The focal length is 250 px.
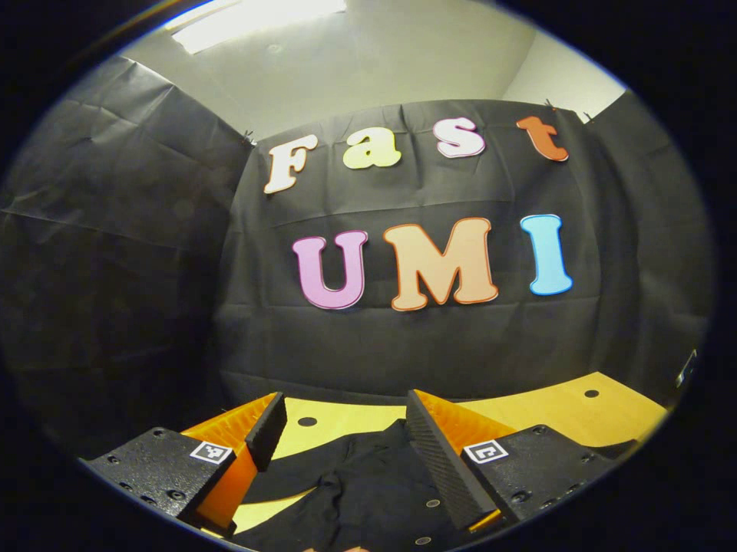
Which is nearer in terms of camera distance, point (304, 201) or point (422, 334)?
point (422, 334)

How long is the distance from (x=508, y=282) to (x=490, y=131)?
63.4 centimetres

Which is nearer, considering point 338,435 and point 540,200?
point 338,435

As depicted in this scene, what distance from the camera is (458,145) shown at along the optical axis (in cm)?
71.6

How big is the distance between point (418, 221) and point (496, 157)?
406 mm

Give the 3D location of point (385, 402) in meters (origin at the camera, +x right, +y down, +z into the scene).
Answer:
(0.066, 0.498, 0.740)

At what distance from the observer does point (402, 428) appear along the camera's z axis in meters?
0.461

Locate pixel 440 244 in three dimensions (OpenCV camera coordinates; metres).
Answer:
(0.223, -0.111, 0.723)

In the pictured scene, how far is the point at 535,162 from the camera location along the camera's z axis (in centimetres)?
61.7

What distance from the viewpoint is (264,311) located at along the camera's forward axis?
899 millimetres

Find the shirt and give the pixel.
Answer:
(364, 491)

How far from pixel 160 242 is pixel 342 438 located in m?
0.824

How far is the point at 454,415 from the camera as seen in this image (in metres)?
0.102

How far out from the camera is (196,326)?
29.27 inches

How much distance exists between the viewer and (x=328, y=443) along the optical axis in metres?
0.411

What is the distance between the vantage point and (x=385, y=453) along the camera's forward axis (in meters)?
0.364

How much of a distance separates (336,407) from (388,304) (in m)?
0.395

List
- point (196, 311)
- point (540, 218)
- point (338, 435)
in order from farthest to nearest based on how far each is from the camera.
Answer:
point (196, 311), point (540, 218), point (338, 435)
